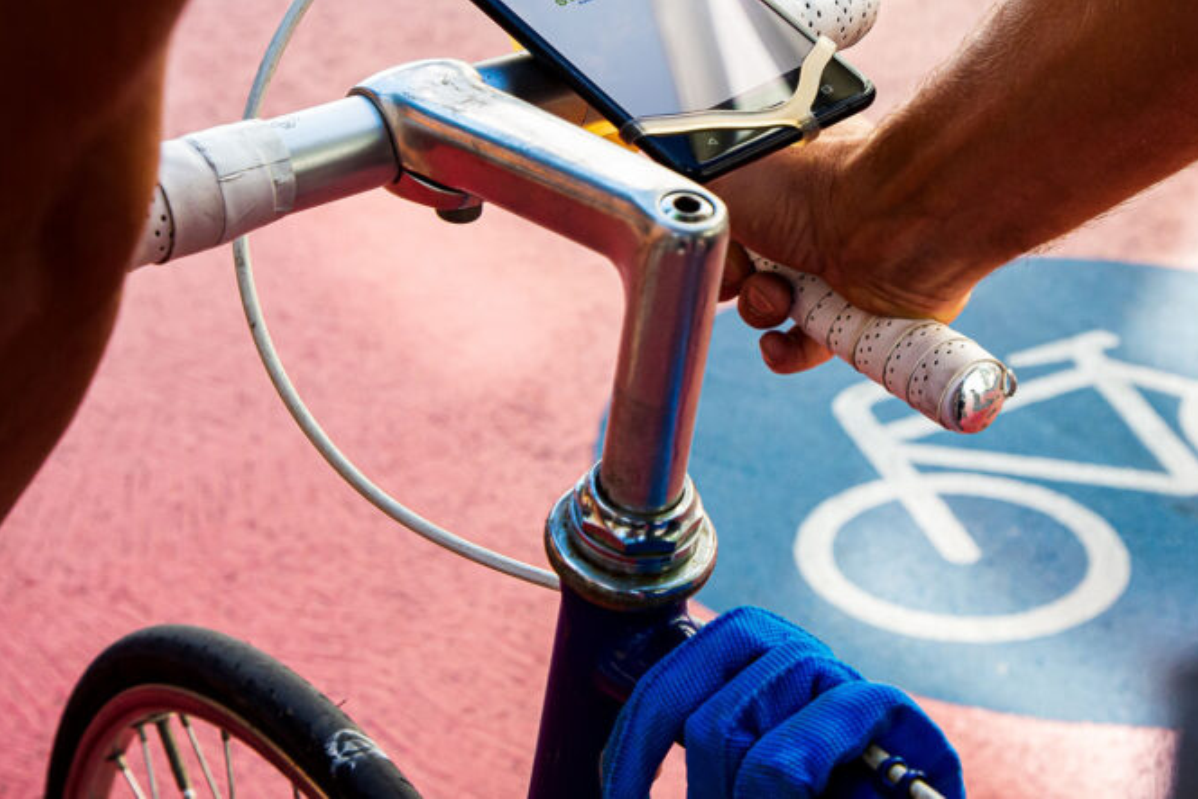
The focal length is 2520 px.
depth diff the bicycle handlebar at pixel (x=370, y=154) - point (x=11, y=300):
17.2 cm
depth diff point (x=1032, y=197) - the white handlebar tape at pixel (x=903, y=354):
17.5 cm
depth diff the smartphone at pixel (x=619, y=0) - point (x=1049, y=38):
-18.8 cm
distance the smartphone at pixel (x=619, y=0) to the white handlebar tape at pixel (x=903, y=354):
15.8 cm
